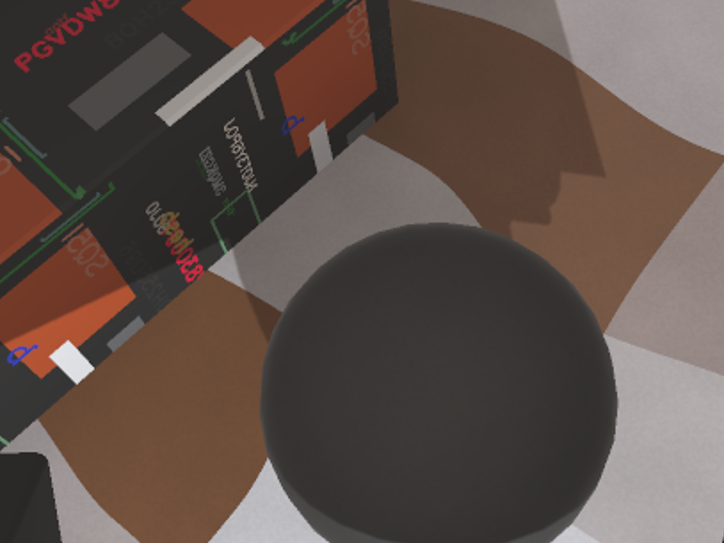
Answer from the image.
(1) Which one's further back, pixel (586,405) or the box at (31,159)? Tell me briefly.
Solution: The box at (31,159) is further away.
(2) How far away from the viewer does pixel (573,223) sit (m)? Tell me briefly.
Solution: Maybe 0.194 metres.
(3) Farther one, pixel (125,454) or the ball at (438,401)? Tell me briefly.
Solution: Pixel (125,454), I'd say.
(4) Depth-wise, pixel (614,152) or pixel (45,301): which comes first? Tell me briefly.
Solution: Pixel (45,301), it seems.
(5) I'd like the distance from the camera to pixel (189,191). Give it in m. Tell me briefly.
Solution: Maybe 0.176 metres.
(6) What's the range from the camera to pixel (363,303) (m)? Tell me briefly.
Solution: About 0.128 metres from the camera.
(7) Estimate, in the real 3D scene, the distance from the box at (31,159) to the ball at (438,401). Give it in m. Tell me briefly.
Solution: Roughly 0.086 metres.
